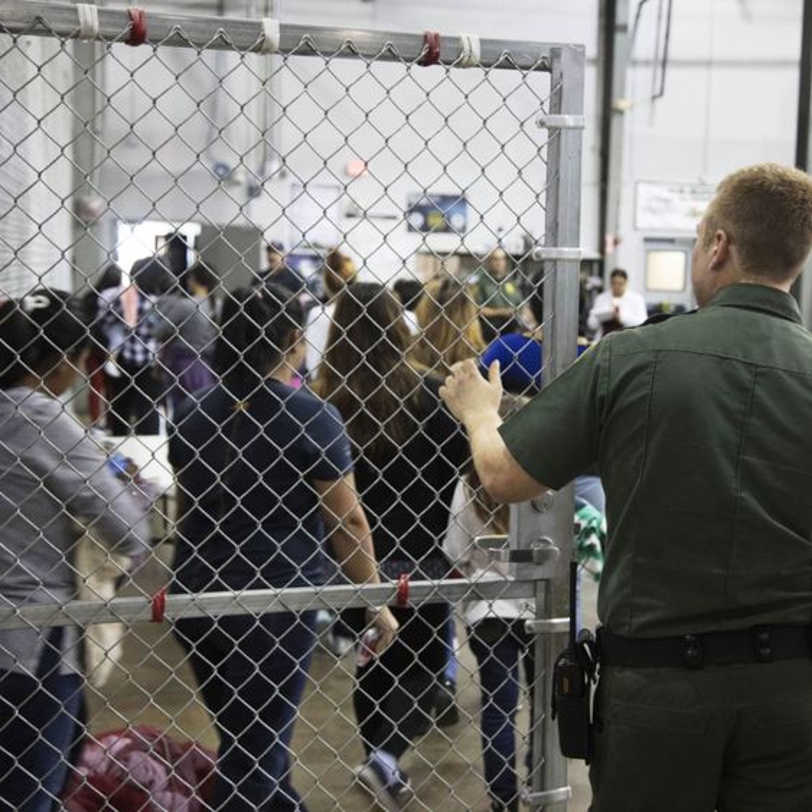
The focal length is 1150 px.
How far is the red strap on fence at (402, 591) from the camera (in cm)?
223.8
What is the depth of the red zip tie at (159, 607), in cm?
209.4
